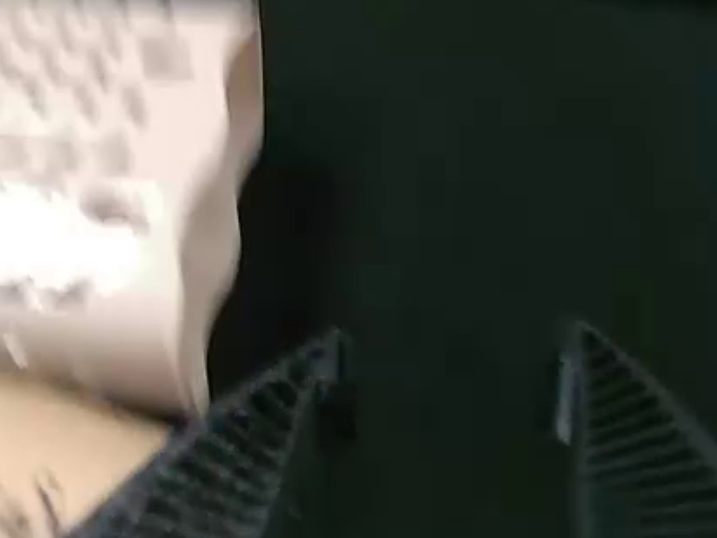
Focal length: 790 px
> How far away does the spot at pixel (604, 423) sit from the point where this was shot? A rough figure will do. Tell me briefly.
From the lens, the spot at pixel (604, 423) is about 105 mm away.
> From this vantage point, how far off is the spot at pixel (428, 162)? A rough figure will do. Tell me briefly.
The distance between the lens and the spot at pixel (428, 162) is 320 mm.
> is the camera less than 500 mm away from the spot at pixel (456, 161)
(Y/N)
Y
> Estimate how far from the lens the spot at pixel (25, 347) is. A rough figure will do. Tell me briefly.
The spot at pixel (25, 347) sits 219 mm from the camera.
